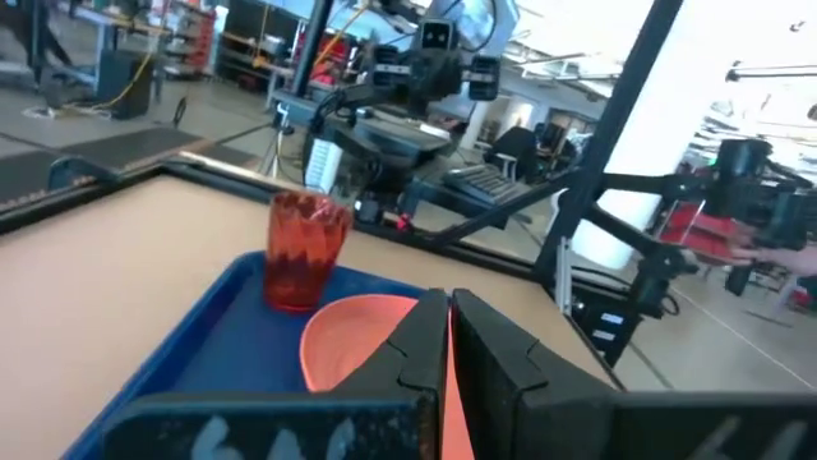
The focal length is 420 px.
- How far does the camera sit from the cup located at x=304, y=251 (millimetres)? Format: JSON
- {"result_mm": 487}
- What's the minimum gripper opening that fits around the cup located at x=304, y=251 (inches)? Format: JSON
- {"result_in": 3.3}
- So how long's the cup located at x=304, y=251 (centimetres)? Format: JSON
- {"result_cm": 15.1}
